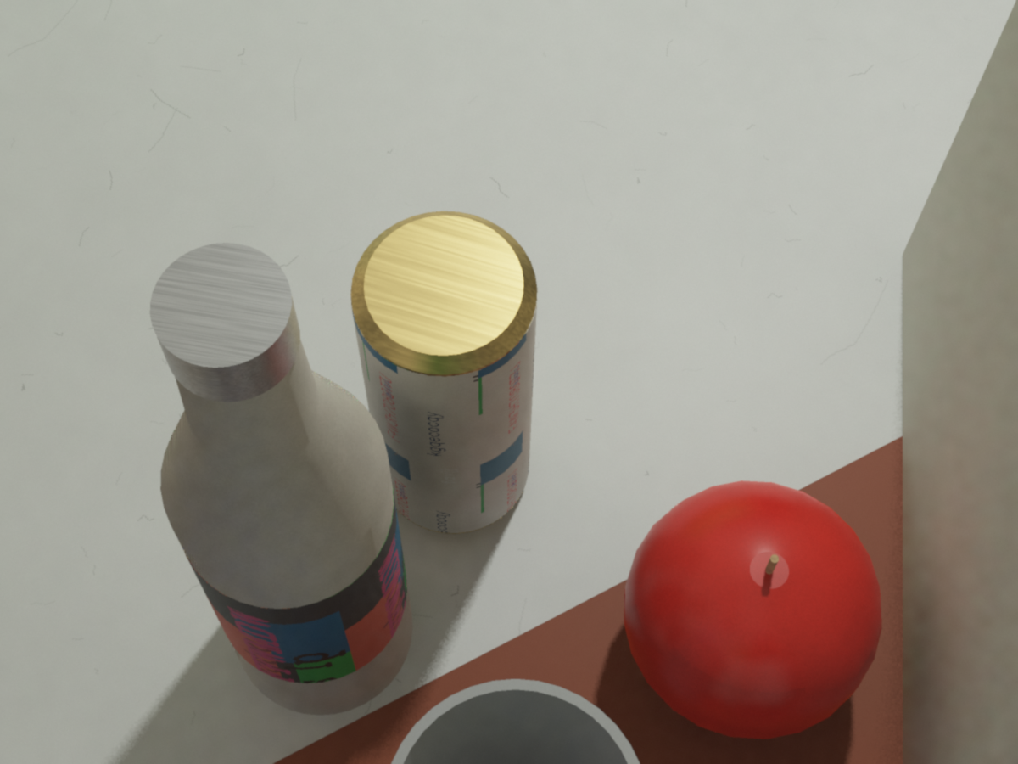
how much farther is point (941, 739) compared to point (229, 547)
Roughly is fine. -> 8 cm
how much farther is point (36, 25) compared to the bottle at (278, 489)
Roughly is fine. -> 27 cm
Of point (173, 195) and the can at (449, 365), which sits deeper in the scene? -> point (173, 195)
Where along the depth axis is point (350, 200), counting from the camera? Roughly is fine. -> 63 cm
Measure the straight-line distance from the can at (449, 365) to the bottle at (278, 489). Roughly is fine. -> 8 cm
What's the depth to point (155, 171)? Roughly is fine. -> 63 cm
Work out how far point (897, 290) is from the camera's viewpoint. Roughly is fine. -> 61 cm
Estimate, in the real 3D scene, the distance from point (350, 200) to point (941, 739). Roughly is fine. -> 30 cm
